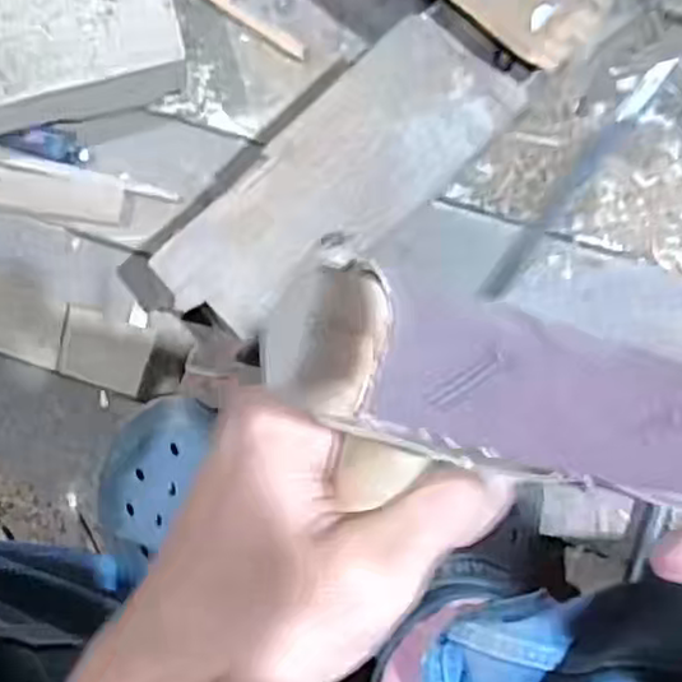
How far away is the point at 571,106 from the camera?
2.337ft

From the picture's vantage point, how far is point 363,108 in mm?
556

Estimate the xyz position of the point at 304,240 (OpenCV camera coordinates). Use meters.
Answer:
(-0.027, -0.060, 0.542)

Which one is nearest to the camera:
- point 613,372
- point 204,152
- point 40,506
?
point 613,372

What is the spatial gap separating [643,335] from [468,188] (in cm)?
17.1

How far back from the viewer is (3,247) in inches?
24.39

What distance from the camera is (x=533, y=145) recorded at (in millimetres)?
704

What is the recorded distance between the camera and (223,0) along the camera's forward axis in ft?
2.216

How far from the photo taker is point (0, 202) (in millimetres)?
621

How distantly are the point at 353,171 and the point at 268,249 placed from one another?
69 mm

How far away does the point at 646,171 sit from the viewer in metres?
0.717

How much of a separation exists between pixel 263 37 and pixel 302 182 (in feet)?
0.636

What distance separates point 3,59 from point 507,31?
330 mm

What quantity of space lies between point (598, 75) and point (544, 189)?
91mm

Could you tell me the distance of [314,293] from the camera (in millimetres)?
547

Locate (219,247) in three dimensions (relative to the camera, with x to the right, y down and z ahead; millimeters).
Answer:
(-78, -56, 532)

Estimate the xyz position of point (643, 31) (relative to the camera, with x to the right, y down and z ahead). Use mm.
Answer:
(209, -220, 731)

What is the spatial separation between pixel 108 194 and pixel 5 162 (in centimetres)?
8.2

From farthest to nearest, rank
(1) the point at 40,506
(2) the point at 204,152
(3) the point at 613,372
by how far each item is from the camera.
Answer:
(2) the point at 204,152 > (1) the point at 40,506 > (3) the point at 613,372

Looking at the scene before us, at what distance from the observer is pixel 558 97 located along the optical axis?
0.709 m

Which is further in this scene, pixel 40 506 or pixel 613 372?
pixel 40 506
